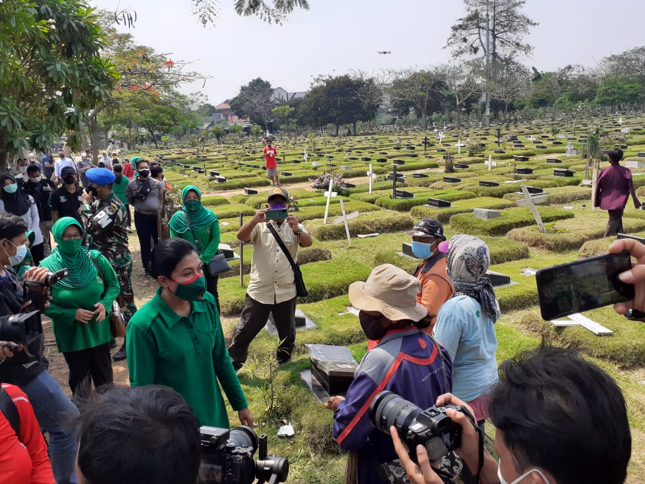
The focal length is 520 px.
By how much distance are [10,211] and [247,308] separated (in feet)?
14.9

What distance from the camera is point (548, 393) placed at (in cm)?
131

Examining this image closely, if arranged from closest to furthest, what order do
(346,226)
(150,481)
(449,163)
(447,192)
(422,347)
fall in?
(150,481)
(422,347)
(346,226)
(447,192)
(449,163)

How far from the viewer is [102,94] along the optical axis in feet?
21.7

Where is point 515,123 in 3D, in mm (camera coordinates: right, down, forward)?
(18433, -11323, 49406)

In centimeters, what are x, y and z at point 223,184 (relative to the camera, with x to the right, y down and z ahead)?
(-335, -193, 1747)

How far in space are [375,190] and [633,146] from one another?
1463 cm

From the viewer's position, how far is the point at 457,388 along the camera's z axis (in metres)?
2.83

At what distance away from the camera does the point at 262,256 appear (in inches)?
180

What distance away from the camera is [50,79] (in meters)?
6.14

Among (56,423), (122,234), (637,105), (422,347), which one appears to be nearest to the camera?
(422,347)

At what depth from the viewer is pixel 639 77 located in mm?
55750

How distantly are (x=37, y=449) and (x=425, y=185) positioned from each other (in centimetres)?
1487

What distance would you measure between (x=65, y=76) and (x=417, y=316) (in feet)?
18.5

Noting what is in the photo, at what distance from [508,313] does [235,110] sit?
216 ft

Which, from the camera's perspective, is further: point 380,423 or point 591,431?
point 380,423

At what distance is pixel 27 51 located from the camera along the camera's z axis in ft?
20.3

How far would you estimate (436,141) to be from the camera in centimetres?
3262

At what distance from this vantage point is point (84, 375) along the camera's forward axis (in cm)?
368

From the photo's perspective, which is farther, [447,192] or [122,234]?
[447,192]

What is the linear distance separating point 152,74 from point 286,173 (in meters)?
6.83

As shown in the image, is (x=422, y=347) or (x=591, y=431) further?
(x=422, y=347)

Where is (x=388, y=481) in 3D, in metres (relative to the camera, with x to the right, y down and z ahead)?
(0.26, 0.94, 2.02)
